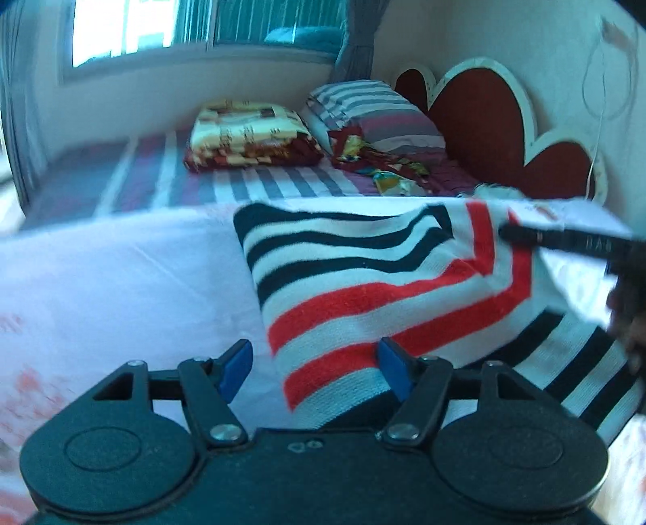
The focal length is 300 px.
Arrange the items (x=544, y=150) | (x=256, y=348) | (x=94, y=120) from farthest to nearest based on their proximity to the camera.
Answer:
1. (x=94, y=120)
2. (x=544, y=150)
3. (x=256, y=348)

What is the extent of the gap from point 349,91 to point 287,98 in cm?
40.2

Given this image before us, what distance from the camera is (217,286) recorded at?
0.208m

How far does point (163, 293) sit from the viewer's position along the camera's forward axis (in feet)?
0.632

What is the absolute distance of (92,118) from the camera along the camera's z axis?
1038 mm

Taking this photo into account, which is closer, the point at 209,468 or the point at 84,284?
the point at 209,468

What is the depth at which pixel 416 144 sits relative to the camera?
1.129 m

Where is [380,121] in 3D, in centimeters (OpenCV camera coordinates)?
(26.1, -61.9, 110.0)

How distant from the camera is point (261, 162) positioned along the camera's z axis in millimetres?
1003

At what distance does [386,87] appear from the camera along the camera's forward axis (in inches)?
51.55

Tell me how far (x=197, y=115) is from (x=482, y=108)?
4.659ft

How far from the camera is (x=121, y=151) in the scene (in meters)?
1.039

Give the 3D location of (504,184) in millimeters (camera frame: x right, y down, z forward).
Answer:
(818, -377, 1071)

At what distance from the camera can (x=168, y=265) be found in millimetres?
214

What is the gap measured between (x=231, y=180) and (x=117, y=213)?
1.267 ft

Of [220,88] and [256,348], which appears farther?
[220,88]

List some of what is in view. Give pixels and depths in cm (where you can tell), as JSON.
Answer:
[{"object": "red heart-shaped headboard", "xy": [485, 121], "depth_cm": 107.2}, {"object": "small knitted garment", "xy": [384, 274]}, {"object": "striped pillow", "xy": [376, 113], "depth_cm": 110.8}, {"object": "white sheet", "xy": [121, 282], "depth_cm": 19.0}, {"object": "folded patterned blanket", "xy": [250, 137], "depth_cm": 93.7}]

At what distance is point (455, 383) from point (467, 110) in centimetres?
150.4
